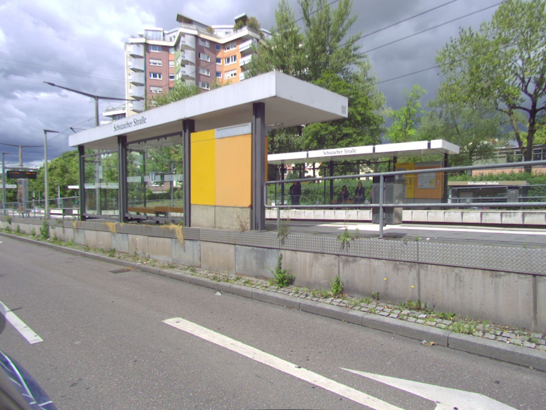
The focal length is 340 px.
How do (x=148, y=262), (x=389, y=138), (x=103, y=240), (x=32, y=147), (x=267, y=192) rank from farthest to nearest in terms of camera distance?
(x=389, y=138)
(x=32, y=147)
(x=103, y=240)
(x=148, y=262)
(x=267, y=192)

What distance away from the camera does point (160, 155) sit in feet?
203

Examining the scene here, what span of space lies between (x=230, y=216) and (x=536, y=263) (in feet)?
16.2

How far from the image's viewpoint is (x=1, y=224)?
2368 cm

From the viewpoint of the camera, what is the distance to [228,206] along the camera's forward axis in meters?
6.81

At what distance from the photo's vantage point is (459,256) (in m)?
3.83

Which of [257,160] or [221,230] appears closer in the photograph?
[257,160]

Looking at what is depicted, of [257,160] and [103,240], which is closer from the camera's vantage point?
[257,160]

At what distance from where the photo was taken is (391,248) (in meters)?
4.41

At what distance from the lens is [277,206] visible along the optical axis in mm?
5960

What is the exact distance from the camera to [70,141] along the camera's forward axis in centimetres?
1288

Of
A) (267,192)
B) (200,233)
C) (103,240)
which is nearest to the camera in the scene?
(267,192)

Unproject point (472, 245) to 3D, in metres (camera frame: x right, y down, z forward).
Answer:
(2.24, 0.44, 3.73)

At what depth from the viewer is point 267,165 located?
260 inches

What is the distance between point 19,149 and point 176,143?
47261mm

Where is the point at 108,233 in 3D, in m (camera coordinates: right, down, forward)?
(-5.18, 0.88, 10.95)

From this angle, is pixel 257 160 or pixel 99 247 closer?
pixel 257 160

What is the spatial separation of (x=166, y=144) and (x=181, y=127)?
3532 millimetres

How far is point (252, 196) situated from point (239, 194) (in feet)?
1.13

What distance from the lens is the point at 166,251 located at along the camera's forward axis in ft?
27.7

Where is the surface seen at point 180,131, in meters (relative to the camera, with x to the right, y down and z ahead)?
(-2.53, -1.96, 9.49)

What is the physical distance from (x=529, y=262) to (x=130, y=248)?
30.4 feet

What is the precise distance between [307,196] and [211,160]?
24399 millimetres
